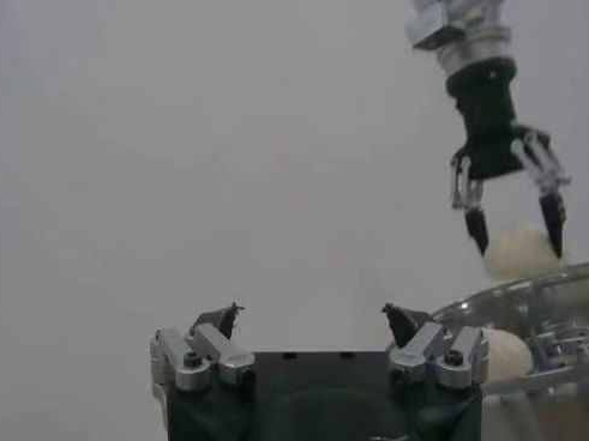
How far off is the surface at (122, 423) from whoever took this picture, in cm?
I'd say 63.0 cm.
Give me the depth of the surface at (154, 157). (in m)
0.675 m.
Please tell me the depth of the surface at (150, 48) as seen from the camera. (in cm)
The surface at (150, 48) sits about 68.9 cm away.
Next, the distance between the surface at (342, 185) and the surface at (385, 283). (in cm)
~19.6 cm
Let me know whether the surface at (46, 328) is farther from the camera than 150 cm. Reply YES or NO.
NO
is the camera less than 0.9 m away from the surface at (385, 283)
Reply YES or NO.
YES
